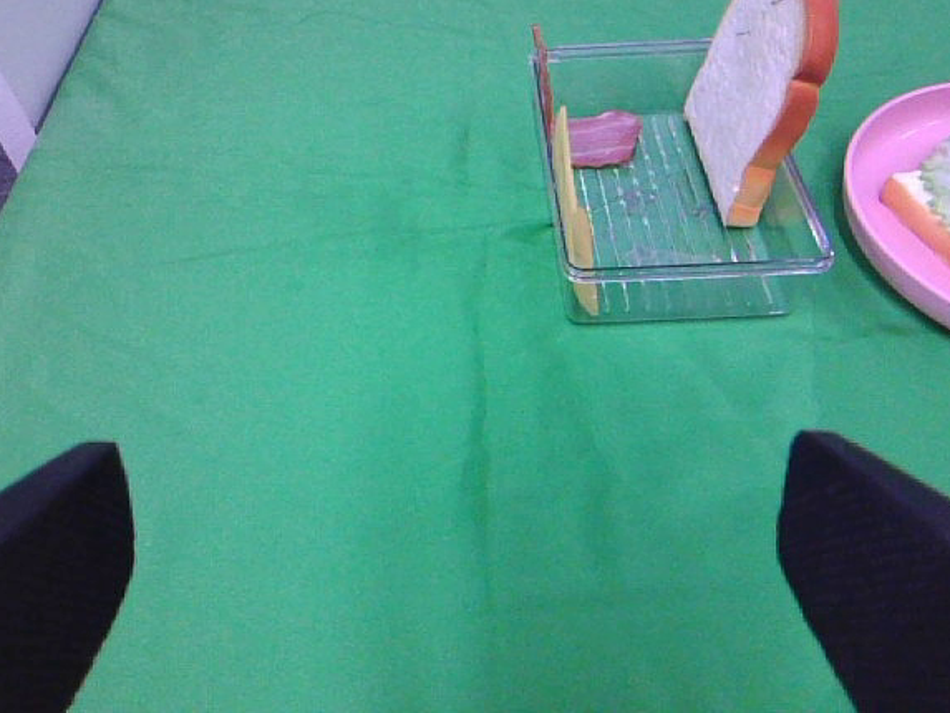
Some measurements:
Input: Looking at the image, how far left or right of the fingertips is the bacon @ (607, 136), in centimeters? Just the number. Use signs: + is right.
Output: +10.4
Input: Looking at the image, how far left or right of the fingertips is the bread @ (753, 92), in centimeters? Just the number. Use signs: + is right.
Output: +16.7
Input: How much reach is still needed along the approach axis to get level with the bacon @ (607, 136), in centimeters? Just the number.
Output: 41.9
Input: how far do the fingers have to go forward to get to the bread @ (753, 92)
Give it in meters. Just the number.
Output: 0.349
